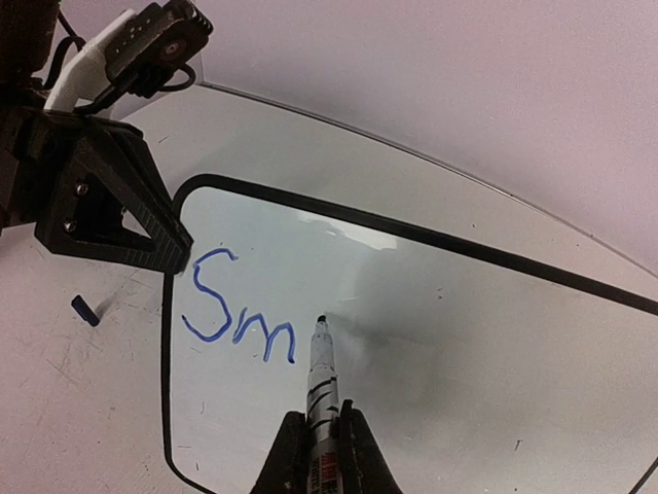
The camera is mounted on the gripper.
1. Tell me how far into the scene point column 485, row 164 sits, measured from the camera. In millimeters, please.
Approx. 512 mm
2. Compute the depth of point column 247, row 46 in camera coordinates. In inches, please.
Approx. 24.1 in
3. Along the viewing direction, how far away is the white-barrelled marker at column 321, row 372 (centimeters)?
Approx. 11.2 cm
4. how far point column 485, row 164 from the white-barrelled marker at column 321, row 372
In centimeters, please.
Approx. 50.8 cm
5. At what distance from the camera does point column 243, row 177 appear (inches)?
Approx. 18.6 in
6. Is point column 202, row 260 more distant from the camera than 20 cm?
No
